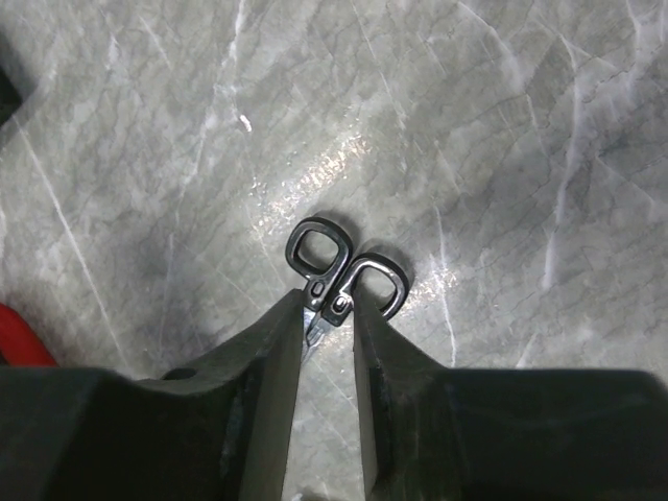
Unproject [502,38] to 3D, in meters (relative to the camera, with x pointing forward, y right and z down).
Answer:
(0.151, 0.060, -0.078)

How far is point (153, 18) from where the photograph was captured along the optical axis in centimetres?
19.7

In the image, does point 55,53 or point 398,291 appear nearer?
point 398,291

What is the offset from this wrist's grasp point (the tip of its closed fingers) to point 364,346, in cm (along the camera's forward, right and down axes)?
(-5.4, 1.1, 0.4)

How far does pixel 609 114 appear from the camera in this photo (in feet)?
0.484

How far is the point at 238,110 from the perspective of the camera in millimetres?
197

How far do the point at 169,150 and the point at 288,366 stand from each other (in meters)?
0.154

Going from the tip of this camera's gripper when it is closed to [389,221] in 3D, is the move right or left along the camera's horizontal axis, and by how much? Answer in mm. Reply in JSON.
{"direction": "right", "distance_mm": 27}

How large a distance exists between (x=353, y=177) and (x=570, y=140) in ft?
0.291

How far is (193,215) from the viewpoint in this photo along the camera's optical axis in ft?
0.744

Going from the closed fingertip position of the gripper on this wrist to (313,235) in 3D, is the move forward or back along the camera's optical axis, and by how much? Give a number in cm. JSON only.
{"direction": "forward", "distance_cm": 5.6}

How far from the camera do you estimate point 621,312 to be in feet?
0.549

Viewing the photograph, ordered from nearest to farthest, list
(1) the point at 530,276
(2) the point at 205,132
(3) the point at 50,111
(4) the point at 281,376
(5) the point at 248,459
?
(5) the point at 248,459 < (4) the point at 281,376 < (1) the point at 530,276 < (2) the point at 205,132 < (3) the point at 50,111

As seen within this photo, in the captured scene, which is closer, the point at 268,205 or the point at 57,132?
the point at 268,205

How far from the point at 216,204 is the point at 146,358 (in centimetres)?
13.4

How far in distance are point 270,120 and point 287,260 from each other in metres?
0.068

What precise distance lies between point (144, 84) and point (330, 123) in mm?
105

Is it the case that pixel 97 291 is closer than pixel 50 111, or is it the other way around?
pixel 50 111

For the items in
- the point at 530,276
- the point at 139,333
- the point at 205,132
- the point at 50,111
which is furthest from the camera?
the point at 139,333

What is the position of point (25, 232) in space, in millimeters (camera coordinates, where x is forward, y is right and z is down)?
(282, -220, -11)

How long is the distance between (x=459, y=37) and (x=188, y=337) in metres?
0.223

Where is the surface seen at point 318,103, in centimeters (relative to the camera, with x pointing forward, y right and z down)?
(18.3, -1.0, -6.5)

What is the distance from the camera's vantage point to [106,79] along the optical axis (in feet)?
0.715

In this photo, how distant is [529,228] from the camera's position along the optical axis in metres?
0.169

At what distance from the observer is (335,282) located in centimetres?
20.2

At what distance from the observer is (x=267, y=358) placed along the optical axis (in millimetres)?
87

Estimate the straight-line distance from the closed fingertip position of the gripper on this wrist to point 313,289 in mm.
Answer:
60
